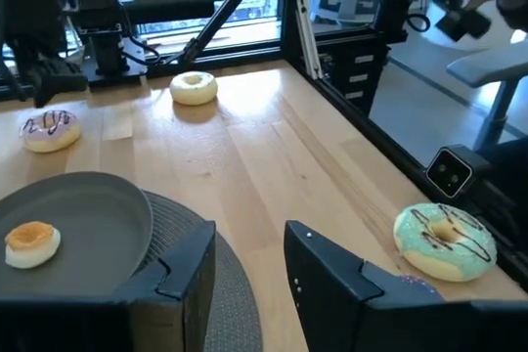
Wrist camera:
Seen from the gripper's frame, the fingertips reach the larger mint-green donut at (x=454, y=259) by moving 19 centimetres right, 11 centimetres down and 14 centimetres forward.
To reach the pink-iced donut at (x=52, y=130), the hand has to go left.
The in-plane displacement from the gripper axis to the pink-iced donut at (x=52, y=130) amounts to 25 centimetres left and 3 centimetres down.
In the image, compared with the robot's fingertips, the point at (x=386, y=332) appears lower.
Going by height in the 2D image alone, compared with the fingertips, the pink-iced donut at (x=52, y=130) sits higher.
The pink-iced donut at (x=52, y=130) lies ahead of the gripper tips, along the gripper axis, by 34 centimetres.
